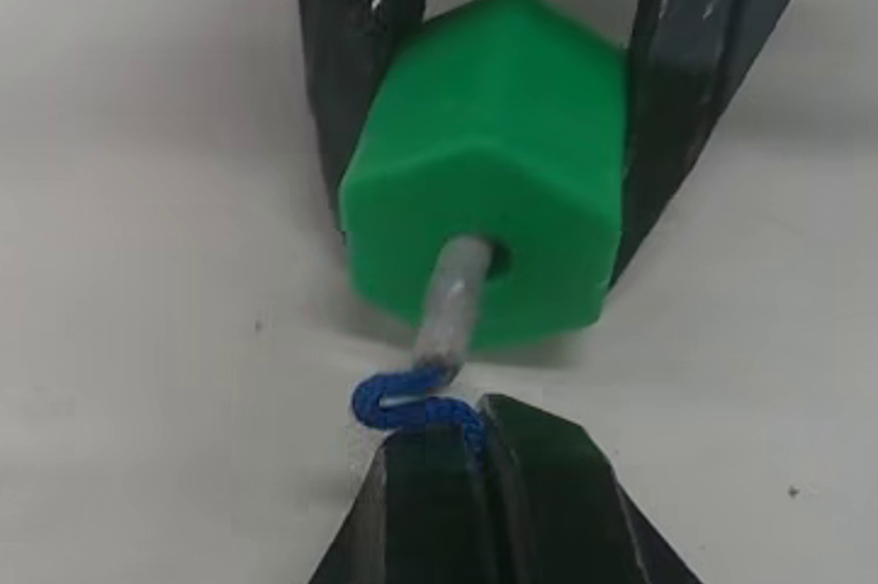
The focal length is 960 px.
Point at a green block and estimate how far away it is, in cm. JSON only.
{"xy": [492, 139], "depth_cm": 9.1}
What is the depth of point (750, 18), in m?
0.104
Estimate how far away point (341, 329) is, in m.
0.118
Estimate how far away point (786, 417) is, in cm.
11.2
